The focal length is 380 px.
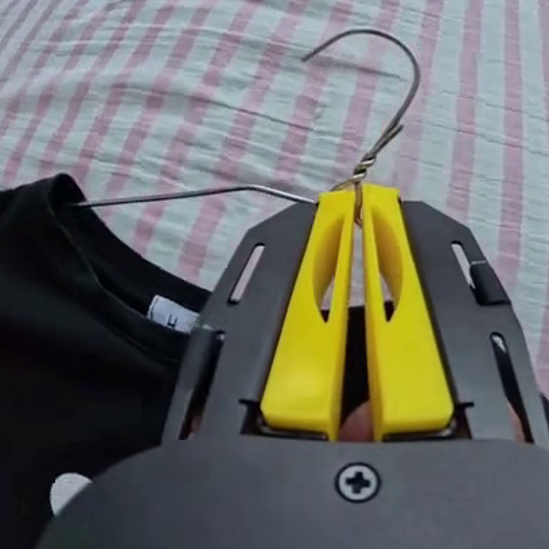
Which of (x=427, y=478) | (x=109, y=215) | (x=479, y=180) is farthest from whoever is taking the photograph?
(x=109, y=215)

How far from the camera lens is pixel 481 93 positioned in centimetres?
24.2

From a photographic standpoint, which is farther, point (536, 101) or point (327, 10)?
point (327, 10)

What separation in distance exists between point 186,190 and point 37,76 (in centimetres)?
22.2

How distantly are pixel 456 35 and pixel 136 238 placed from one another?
309mm

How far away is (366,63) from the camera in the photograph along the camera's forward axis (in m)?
0.258

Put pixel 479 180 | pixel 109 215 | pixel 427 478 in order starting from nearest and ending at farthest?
1. pixel 427 478
2. pixel 479 180
3. pixel 109 215

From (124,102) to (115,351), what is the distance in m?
0.191

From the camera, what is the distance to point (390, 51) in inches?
10.17

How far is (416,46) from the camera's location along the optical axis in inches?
10.11

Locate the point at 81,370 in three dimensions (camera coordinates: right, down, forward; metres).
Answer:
(-0.127, 0.066, 0.237)

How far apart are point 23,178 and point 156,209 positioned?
14.0 cm

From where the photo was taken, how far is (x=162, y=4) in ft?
0.976

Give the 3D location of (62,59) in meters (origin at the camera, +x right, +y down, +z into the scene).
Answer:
(-0.219, -0.190, 0.306)

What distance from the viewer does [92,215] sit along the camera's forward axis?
25.5 centimetres

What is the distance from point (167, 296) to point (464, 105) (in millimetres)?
255

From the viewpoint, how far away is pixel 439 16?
26.0 cm

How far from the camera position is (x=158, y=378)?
0.229m

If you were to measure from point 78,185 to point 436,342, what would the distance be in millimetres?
286

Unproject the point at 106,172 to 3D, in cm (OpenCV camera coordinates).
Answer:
(-13.0, -7.1, 27.2)

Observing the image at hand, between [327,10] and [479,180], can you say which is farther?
[327,10]

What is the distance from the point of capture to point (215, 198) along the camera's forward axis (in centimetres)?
25.5

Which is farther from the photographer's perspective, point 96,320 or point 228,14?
point 228,14
